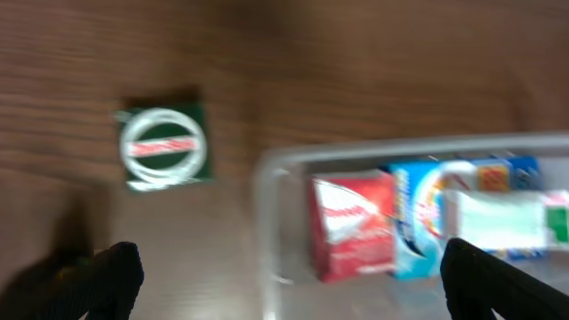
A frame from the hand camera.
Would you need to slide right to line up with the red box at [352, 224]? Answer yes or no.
yes
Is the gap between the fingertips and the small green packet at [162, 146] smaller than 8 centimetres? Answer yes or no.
no
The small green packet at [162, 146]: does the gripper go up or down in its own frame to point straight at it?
down
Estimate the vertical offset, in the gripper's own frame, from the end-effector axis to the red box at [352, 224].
down: 9.0 centimetres
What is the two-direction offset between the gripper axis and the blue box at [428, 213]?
right: 12.7 centimetres; down: 10.4 centimetres
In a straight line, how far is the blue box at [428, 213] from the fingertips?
22.4 centimetres
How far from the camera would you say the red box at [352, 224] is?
24.4 centimetres
